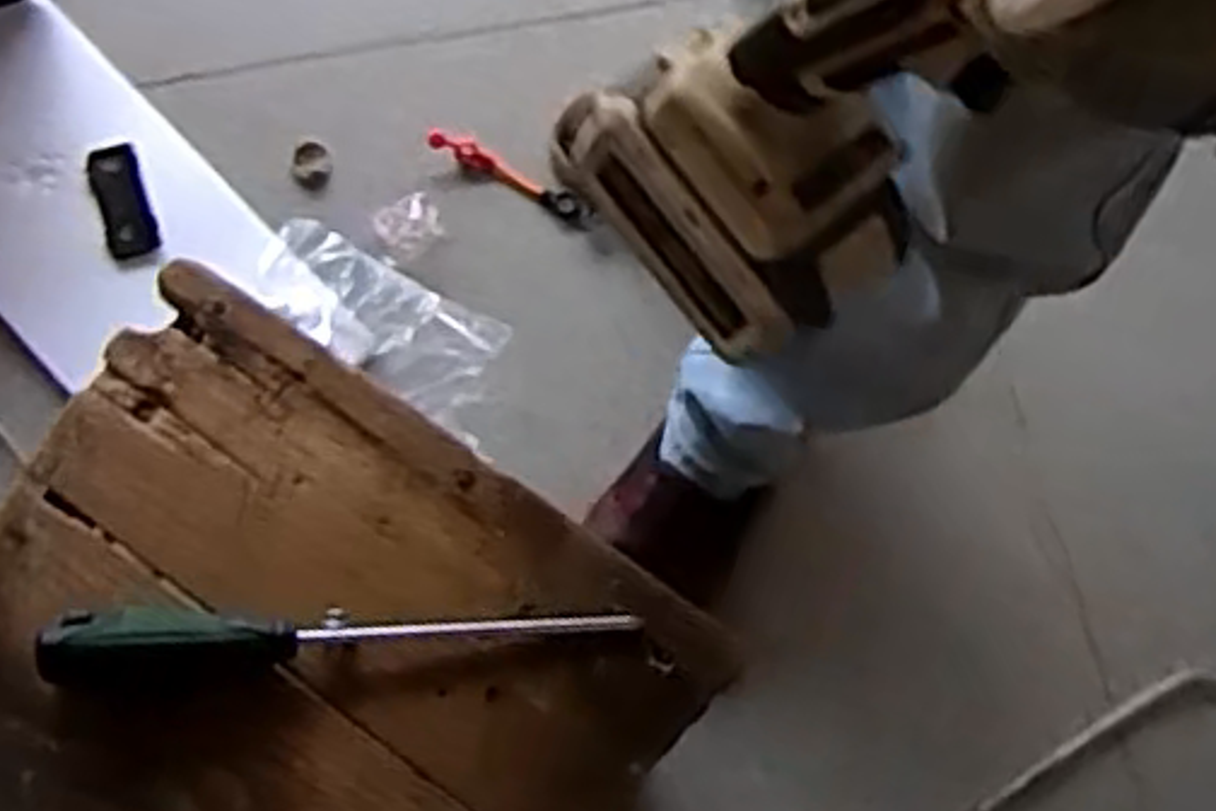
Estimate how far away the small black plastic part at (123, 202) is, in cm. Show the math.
Edges: (105, 146), (139, 262)
True span across the view ~ 8.3 cm
Span in the image = sqrt((139 - 105)**2 + (262 - 146)**2) = 121 px
Focal length ~ 1390 px
Distance = focal length * true span / span in the image = 1390 * 8.3 / 121 = 95.3 cm
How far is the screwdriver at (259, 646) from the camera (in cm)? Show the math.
Edges: (38, 634), (639, 634)
True span across the view ~ 26.0 cm
Span in the image = 639 - 38 = 601 px
Distance = focal length * true span / span in the image = 1390 * 26.0 / 601 = 60.1 cm
